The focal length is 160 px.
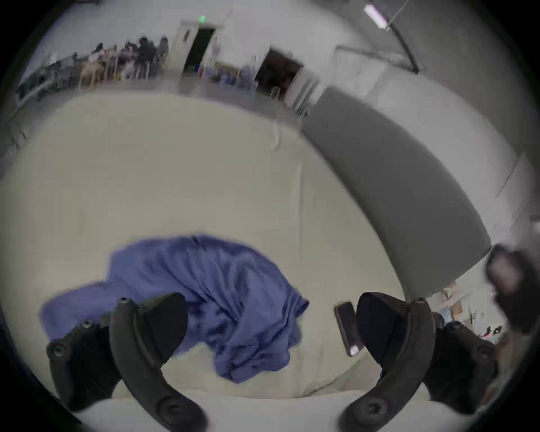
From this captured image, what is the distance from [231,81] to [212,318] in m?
6.33

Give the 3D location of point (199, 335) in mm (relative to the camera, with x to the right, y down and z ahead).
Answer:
(-113, 193, 195)

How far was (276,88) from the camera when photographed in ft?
18.41

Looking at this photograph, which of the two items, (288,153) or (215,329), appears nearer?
(215,329)

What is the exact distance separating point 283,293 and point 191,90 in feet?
14.39

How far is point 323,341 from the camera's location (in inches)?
11.18

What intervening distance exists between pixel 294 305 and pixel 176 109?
3.227ft

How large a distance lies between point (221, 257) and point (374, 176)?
81.7 cm

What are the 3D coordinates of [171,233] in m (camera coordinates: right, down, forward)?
(-0.204, 0.035, 0.289)

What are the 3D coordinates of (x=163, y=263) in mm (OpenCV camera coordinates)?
(-187, 83, 232)

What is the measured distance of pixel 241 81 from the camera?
4174 millimetres

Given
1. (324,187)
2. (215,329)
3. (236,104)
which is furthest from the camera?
(236,104)

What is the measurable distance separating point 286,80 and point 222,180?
762.2 cm

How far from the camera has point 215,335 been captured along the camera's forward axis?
0.672ft

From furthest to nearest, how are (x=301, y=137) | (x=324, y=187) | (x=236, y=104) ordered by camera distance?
(x=236, y=104) → (x=301, y=137) → (x=324, y=187)

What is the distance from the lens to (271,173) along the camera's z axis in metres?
0.62

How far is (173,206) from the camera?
327 millimetres

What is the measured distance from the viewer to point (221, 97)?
10.453ft

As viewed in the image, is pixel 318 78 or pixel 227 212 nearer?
pixel 227 212

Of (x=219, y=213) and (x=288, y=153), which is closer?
(x=219, y=213)

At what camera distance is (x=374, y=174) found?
2.322 feet

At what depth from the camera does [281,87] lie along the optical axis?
5.60 m

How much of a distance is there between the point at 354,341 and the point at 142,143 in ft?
2.82
